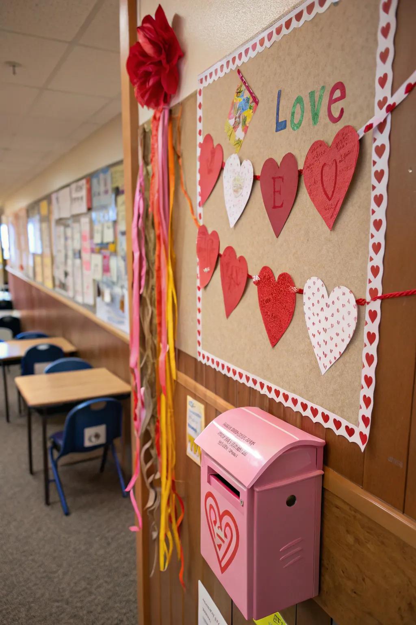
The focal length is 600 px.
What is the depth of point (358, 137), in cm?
103.5
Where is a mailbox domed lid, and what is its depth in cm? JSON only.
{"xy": [250, 441], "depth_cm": 121.6}
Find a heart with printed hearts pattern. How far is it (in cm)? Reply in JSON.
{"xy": [328, 320], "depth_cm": 113.2}
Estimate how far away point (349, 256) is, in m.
1.079
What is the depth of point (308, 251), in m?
1.173
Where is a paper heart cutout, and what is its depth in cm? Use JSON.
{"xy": [330, 172], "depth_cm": 110.0}
